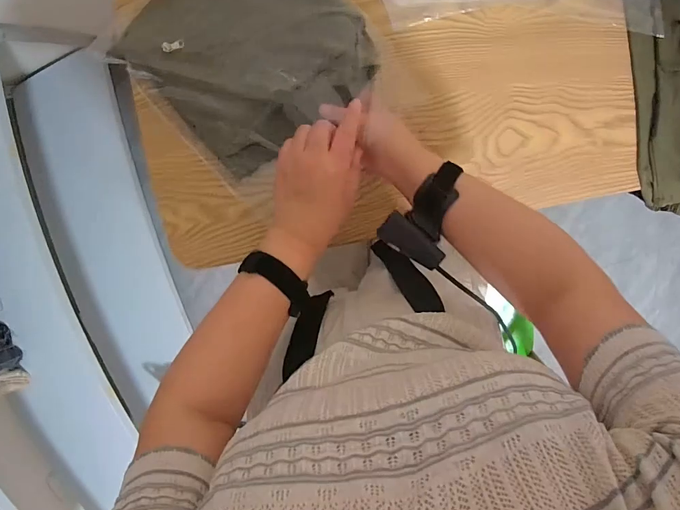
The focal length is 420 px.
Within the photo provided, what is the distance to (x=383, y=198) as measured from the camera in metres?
0.524

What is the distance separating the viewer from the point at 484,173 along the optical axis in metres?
0.521

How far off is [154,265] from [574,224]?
1333 mm

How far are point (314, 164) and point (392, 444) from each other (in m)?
0.251

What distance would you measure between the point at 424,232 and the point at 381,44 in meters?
0.226

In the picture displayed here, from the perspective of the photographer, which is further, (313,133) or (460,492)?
(313,133)

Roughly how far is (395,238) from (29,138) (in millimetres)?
1246

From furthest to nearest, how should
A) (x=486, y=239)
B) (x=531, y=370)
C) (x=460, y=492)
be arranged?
(x=486, y=239)
(x=531, y=370)
(x=460, y=492)

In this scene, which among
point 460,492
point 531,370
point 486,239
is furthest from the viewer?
point 486,239

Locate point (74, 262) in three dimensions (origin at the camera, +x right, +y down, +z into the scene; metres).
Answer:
(-0.851, 0.035, 1.161)

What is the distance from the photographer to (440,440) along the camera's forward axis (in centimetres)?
20.8

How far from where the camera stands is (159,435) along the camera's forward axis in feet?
0.934

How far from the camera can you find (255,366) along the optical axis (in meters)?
0.355

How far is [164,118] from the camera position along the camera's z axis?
1.535ft

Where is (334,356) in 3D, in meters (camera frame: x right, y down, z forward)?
(-0.004, 0.086, 0.349)

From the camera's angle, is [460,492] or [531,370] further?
[531,370]

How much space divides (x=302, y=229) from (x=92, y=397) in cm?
73.9

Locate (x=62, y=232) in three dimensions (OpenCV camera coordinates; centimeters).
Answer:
(-87.4, -6.3, 112.2)

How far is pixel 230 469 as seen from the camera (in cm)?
22.2

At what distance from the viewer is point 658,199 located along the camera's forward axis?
52.5 cm

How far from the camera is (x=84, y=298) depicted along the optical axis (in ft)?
3.999

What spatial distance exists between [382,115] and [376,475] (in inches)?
13.10
